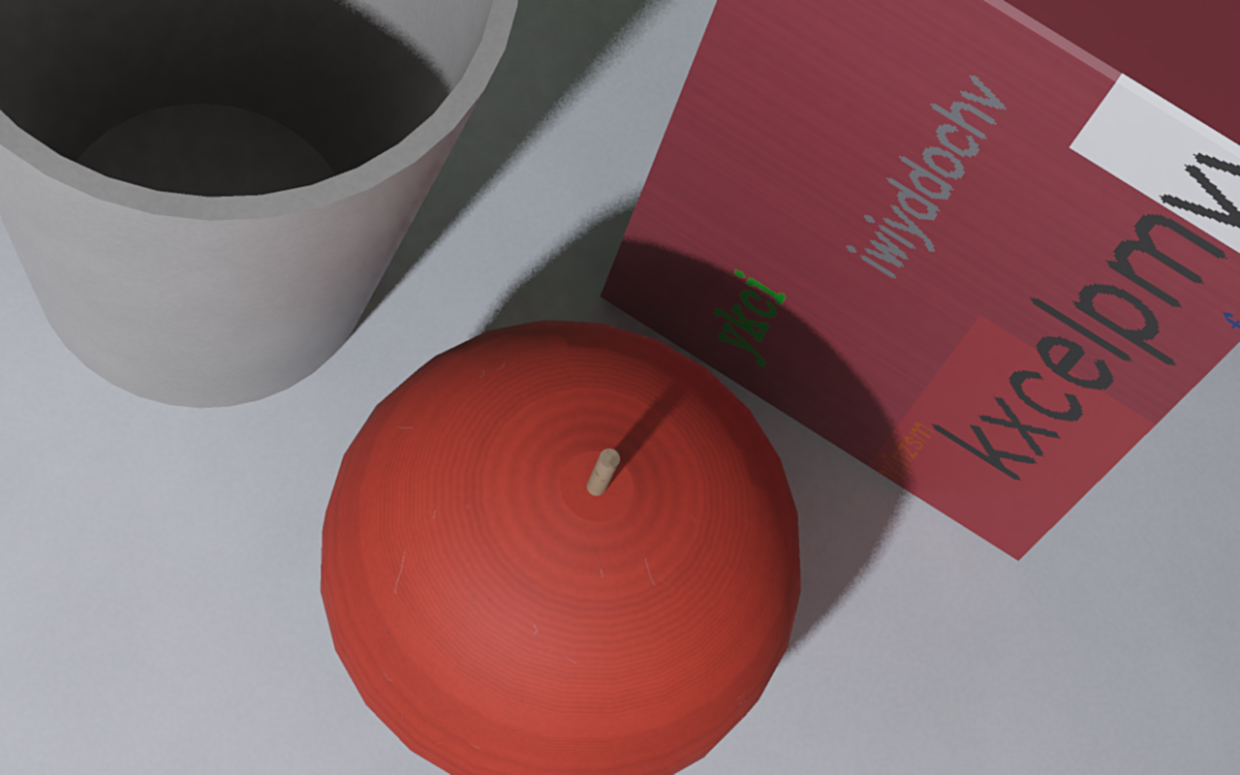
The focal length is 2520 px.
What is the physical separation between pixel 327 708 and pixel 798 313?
88mm

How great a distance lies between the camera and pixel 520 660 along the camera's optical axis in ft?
1.031

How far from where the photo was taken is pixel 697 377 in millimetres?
335

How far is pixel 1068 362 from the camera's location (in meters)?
0.334

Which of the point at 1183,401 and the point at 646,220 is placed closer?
the point at 646,220

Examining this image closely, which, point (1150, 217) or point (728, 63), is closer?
point (1150, 217)

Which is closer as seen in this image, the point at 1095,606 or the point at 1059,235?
the point at 1059,235

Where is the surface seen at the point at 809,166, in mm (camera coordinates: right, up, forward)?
(25, 29, 330)

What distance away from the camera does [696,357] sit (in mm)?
393

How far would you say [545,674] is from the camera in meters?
0.315

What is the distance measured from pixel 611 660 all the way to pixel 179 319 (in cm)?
7.3

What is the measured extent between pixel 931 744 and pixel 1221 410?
7.6 centimetres

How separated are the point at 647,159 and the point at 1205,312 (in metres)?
0.121

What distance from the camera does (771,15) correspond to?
0.307 metres

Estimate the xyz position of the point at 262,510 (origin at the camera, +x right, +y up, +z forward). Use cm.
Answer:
(-5.3, -1.8, 37.2)

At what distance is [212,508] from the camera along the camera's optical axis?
37.1cm

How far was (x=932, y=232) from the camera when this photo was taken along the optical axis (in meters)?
0.326

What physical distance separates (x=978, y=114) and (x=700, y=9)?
12.4cm

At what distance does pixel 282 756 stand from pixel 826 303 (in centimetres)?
10.0

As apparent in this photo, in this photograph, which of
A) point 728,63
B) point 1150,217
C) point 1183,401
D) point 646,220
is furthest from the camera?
point 1183,401

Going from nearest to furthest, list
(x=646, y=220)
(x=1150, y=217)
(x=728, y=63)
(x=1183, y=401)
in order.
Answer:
(x=1150, y=217) → (x=728, y=63) → (x=646, y=220) → (x=1183, y=401)

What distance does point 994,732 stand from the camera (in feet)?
1.240

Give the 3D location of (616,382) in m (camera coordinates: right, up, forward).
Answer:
(0.000, 0.001, 0.326)
